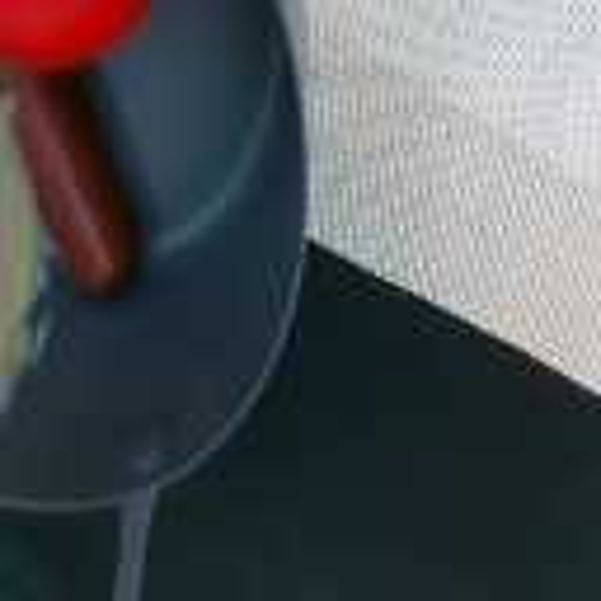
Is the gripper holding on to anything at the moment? No gripper fingers can be clearly made out in the photo, so I can't tell whether it is holding anything.
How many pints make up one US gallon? 8 pints
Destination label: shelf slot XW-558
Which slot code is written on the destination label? XW-558
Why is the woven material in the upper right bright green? It isn't green; the woven material is a pale off-white or beige.
At what distance from the camera does the brown sausage stick located at (77, 176) appear? In centimeters, please. Digits only. 15.4
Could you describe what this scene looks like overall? A dark grey pan with rounded edges sits on a very dark surface, with several items inside it that are partly cut off by the frame. A pale woven mat or fabric covers the upper right, and the picture is a bit blurry.
